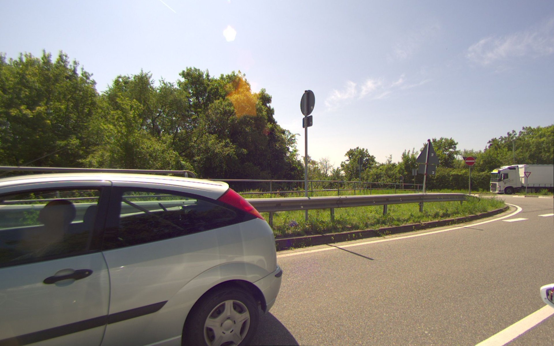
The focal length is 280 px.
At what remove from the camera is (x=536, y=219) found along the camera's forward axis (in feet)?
31.9

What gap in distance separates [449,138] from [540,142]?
13.3 metres

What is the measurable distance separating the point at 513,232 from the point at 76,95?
24897 mm

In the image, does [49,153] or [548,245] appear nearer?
[548,245]

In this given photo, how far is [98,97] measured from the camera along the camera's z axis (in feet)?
75.1

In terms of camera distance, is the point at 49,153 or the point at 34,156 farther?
the point at 34,156

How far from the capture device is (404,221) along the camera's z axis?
818cm

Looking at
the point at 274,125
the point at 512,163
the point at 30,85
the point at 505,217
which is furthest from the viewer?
the point at 512,163

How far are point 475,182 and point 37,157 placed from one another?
182 feet

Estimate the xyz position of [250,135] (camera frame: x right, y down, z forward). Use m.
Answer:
(-2.26, -2.99, 22.13)

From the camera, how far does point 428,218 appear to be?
881cm

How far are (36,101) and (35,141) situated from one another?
10.3 feet

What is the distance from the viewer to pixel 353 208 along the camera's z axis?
31.2 ft

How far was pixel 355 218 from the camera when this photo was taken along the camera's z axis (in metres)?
7.86

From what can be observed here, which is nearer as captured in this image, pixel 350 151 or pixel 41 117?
pixel 41 117

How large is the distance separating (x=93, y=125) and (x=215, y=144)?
783cm

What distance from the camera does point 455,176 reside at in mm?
47842

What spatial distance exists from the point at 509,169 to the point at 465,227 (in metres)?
40.9

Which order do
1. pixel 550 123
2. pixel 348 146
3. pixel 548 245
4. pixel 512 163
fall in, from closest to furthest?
pixel 548 245 → pixel 512 163 → pixel 550 123 → pixel 348 146

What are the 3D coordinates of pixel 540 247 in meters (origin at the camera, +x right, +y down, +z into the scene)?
(5.48, 1.46, 5.97)

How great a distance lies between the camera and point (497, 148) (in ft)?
156

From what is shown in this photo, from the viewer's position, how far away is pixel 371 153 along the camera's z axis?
65821 mm

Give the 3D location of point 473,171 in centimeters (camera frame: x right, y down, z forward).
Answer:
(3175, -50, 4647)
